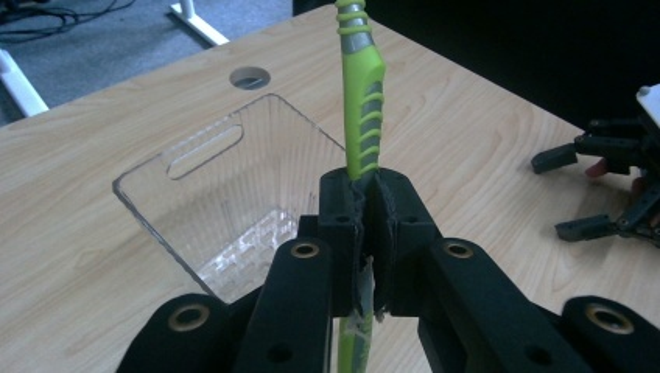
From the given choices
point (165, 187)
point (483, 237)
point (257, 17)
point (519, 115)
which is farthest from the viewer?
point (257, 17)

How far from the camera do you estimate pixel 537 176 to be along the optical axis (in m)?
0.365

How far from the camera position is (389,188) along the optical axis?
3.65 inches

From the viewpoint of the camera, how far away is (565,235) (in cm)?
30.1

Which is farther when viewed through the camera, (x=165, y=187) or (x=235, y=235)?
(x=235, y=235)

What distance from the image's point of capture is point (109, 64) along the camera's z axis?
57.63 inches

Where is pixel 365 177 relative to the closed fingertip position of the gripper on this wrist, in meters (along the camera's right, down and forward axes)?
(0.000, -0.005, -0.013)

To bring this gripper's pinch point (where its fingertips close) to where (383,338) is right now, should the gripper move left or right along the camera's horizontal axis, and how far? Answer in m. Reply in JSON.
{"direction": "right", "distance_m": 0.029}

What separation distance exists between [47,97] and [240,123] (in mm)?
1537

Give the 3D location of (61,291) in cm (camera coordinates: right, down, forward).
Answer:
(-19.3, 7.5, 24.1)

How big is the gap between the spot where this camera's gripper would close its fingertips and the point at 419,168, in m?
0.256

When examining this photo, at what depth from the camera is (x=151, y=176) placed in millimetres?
181

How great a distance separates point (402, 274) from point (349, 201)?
22 mm

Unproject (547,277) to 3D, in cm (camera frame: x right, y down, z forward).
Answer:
(18.6, 7.8, 28.7)

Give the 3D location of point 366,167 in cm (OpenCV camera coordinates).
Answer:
(1.0, -0.6, 9.7)

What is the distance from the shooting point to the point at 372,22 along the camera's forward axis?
55.3 cm

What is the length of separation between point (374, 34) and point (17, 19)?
197.7 cm

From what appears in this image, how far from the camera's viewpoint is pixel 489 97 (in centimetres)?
44.9

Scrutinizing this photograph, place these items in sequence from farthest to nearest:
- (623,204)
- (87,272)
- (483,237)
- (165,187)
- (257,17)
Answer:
(257,17)
(623,204)
(483,237)
(87,272)
(165,187)

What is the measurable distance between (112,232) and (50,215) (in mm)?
56

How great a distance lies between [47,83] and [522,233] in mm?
1741

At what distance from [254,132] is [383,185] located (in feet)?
0.507

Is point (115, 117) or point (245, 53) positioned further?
point (245, 53)

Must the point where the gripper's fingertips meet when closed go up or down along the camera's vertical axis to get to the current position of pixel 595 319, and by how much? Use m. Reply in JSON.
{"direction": "down", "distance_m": 0.020}

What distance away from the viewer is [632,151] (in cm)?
30.1

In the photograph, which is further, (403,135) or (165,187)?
(403,135)

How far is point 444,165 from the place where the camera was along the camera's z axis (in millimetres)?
360
